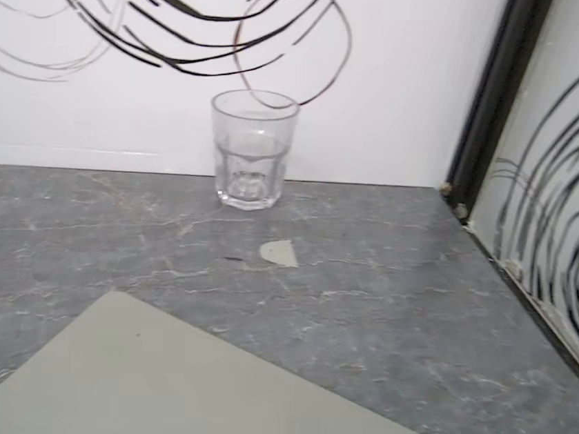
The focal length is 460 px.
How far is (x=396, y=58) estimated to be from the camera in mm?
521

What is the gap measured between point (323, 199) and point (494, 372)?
0.235 m

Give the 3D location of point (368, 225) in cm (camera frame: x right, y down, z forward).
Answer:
(7.4, 0.8, 47.4)

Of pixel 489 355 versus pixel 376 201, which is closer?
pixel 489 355

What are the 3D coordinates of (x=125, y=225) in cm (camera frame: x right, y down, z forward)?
(-15.3, 0.8, 41.0)

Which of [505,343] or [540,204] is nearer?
[505,343]

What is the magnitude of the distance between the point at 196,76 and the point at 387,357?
339 mm

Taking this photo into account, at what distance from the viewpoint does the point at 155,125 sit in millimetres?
525

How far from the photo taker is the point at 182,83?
50.8 cm

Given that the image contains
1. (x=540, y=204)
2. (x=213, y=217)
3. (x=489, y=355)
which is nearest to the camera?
(x=489, y=355)

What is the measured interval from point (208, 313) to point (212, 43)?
288mm

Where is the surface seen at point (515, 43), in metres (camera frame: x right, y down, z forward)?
(0.213, -0.156, 0.496)

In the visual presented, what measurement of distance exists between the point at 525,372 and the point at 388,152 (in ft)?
0.946

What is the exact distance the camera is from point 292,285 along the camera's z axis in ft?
1.233

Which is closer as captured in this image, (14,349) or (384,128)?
(14,349)

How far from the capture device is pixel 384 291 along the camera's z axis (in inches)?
15.28

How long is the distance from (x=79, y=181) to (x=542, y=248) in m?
0.461

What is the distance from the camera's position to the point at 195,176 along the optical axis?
0.553m

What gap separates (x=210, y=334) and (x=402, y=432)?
126 mm

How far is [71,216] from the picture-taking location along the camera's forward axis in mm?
411

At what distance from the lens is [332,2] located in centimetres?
48.9

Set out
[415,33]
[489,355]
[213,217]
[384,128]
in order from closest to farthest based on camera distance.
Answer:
1. [489,355]
2. [213,217]
3. [415,33]
4. [384,128]

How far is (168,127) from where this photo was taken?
52.7cm
